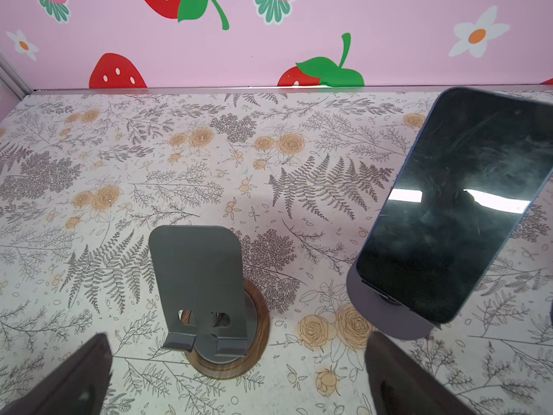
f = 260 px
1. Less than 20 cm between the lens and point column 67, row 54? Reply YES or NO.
NO
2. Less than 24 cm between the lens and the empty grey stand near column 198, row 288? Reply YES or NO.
YES
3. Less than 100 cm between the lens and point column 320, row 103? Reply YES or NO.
YES
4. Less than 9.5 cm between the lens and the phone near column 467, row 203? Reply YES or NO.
NO
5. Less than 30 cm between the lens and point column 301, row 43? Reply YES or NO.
NO
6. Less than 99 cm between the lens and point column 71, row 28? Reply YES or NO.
YES
